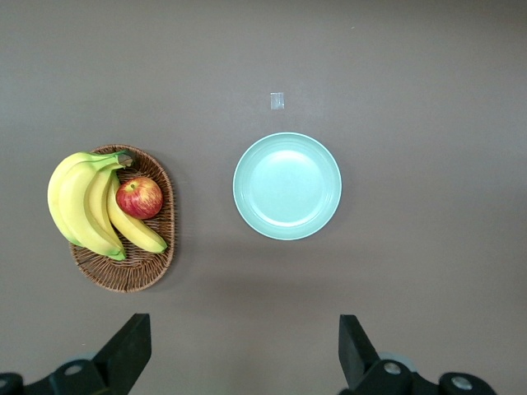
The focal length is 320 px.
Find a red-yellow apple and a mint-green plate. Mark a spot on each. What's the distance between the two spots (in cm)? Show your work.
Red-yellow apple: at (140, 197), depth ≈ 55.4 cm
Mint-green plate: at (288, 183), depth ≈ 60.2 cm
Gap across the image ≈ 26.2 cm
Depth gap = 60.2 − 55.4 = 4.8 cm
Total distance = √(gap across the image² + depth gap²) = √(26.2² + 4.8²) = 26.6 cm
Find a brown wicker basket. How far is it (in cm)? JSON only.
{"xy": [132, 275], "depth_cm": 62.7}
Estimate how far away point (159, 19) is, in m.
0.59
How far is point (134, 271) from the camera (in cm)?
62.9
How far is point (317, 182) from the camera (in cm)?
59.9
